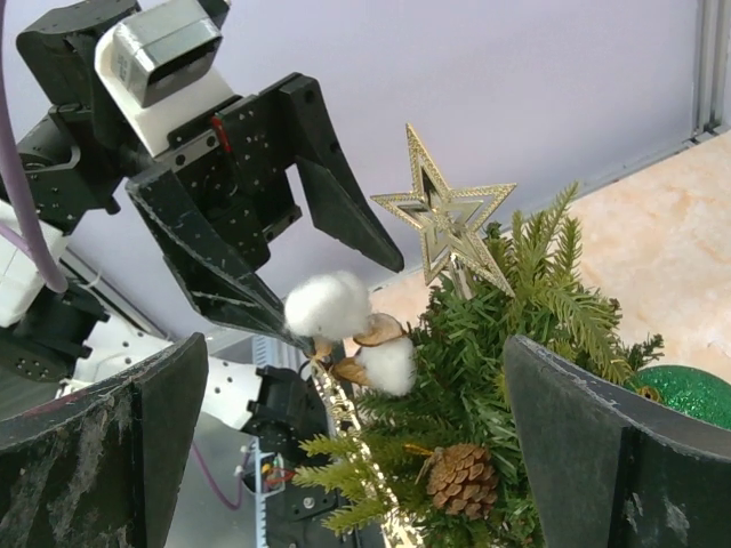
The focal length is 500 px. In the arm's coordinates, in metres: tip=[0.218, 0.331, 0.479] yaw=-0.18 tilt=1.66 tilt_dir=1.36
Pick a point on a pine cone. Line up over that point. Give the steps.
Pine cone: at (463, 480)
Going straight down, the gripper lands at: (468, 518)
Gap right in the image: about 0.003 m
Gap up in the image: about 0.014 m
Image right, in the arm's axes = (cos(yaw), sin(yaw)) = (cos(-0.18), sin(-0.18)) = (0.984, -0.179)
Image up, in the arm's axes = (-sin(yaw), cos(yaw)) = (0.179, 0.984)
Move = gap right * image right + gap up * image up = 0.003 * (0.984, -0.179) + 0.014 * (0.179, 0.984) = (0.005, 0.013) m
Goal = tip + move = (0.218, 0.331) + (0.005, 0.013) = (0.223, 0.344) m
Distance to move = sqrt(0.005^2 + 0.013^2) = 0.014 m
Lined up before the move (within 0.02 m)? 0.014 < 0.02, so yes
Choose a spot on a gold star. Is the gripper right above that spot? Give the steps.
Gold star: at (447, 211)
Going straight down, the gripper lands at: (468, 518)
Gap right in the image: about 0.030 m (as if seen from straight overhead; perspective puts the point's pixel left of the landing spot)
Gap up in the image: about 0.098 m
Image right, in the arm's axes = (cos(yaw), sin(yaw)) = (cos(-0.18), sin(-0.18)) = (0.984, -0.179)
Image up, in the arm's axes = (-sin(yaw), cos(yaw)) = (0.179, 0.984)
Move = gap right * image right + gap up * image up = 0.030 * (0.984, -0.179) + 0.098 * (0.179, 0.984) = (0.047, 0.091) m
Goal = tip + move = (0.218, 0.331) + (0.047, 0.091) = (0.265, 0.422) m
Distance to move = sqrt(0.047^2 + 0.091^2) = 0.102 m
Lined up (within 0.02 m)? 0.102 >= 0.02, so no
